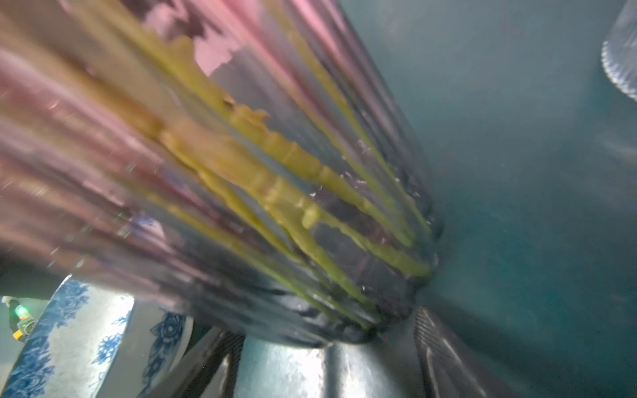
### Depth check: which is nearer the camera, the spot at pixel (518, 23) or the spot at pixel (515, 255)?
spot at pixel (515, 255)

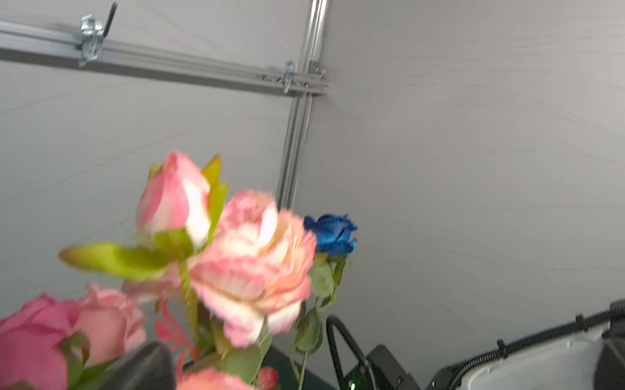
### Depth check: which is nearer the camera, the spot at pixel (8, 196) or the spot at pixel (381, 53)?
spot at pixel (8, 196)

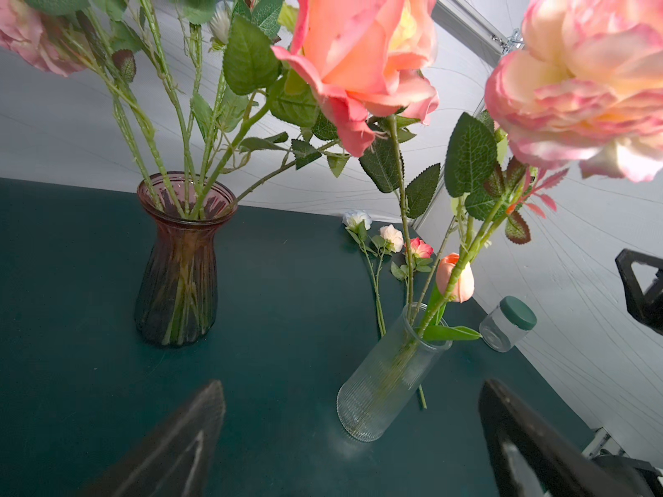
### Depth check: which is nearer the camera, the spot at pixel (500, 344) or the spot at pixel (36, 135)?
spot at pixel (36, 135)

